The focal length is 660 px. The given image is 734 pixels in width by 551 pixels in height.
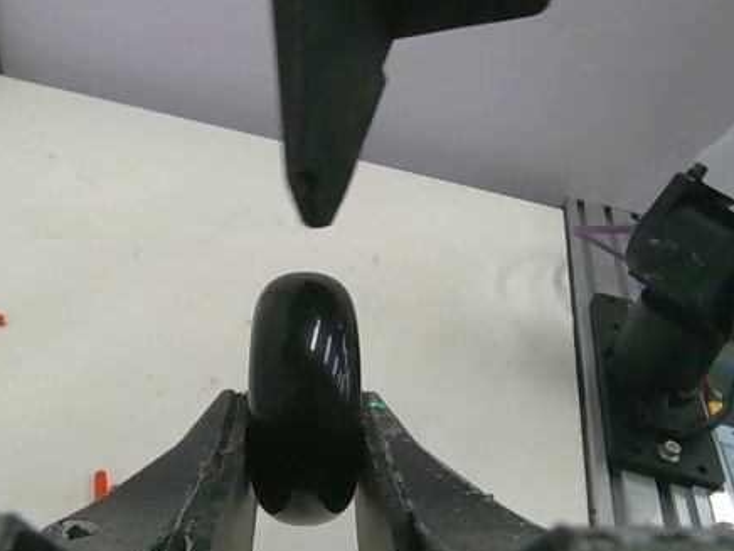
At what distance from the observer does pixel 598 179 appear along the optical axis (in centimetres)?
74.4

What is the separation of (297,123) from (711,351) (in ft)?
1.35

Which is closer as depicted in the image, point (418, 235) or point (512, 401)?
point (512, 401)

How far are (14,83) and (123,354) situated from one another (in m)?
0.51

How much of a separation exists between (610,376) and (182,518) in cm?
45.0

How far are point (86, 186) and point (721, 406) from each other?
54.5 centimetres

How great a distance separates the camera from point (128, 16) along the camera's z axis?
0.75m

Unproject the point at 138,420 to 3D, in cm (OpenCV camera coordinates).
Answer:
(-13.2, 8.4, 36.8)

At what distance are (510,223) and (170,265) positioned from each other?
34.1cm

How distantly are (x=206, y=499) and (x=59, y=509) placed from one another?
27.6 centimetres

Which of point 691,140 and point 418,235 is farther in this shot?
point 691,140

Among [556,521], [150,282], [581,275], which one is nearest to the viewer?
[556,521]

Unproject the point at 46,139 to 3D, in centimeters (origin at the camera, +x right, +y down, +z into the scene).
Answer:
(-32.3, -13.8, 64.8)

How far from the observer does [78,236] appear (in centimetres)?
51.5

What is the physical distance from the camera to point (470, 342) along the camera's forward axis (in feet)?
1.62

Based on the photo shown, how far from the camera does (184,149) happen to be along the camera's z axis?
27.00 inches

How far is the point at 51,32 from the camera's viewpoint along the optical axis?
0.77 metres

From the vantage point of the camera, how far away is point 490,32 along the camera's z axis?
0.69 meters

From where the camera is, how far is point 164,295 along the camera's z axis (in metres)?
0.47

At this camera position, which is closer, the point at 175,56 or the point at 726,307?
the point at 726,307

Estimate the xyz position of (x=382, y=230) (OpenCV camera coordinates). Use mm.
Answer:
(13, -41, 614)

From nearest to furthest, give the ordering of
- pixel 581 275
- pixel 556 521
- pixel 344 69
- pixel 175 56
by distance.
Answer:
pixel 344 69, pixel 556 521, pixel 581 275, pixel 175 56

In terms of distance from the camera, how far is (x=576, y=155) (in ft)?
2.41
